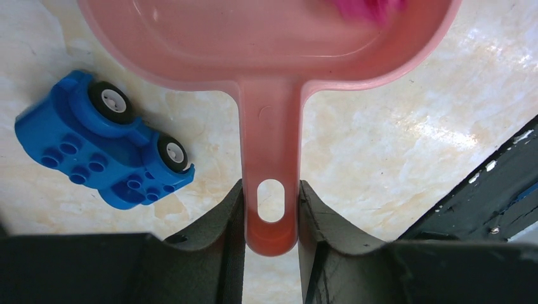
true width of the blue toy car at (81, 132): 5 cm.
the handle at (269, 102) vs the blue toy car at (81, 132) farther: The blue toy car.
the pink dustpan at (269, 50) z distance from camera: 13 cm.
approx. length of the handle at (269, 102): 8 cm.
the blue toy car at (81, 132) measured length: 9 cm.
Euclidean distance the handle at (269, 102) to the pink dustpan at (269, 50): 3 cm.
